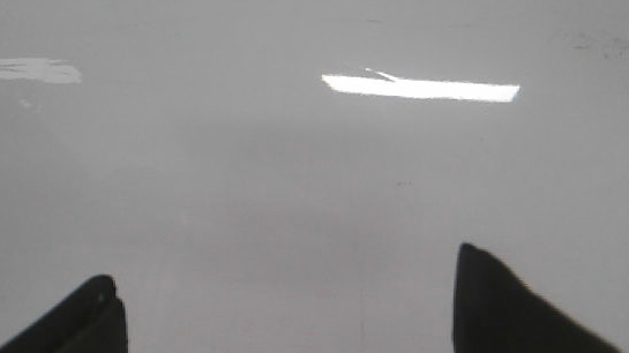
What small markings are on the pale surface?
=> A few dark specks and smudges
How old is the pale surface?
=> The photo can't show how old the surface is.
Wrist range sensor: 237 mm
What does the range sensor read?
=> 237 mm
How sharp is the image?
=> Somewhat soft and grainy
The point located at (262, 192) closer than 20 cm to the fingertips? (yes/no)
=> No.
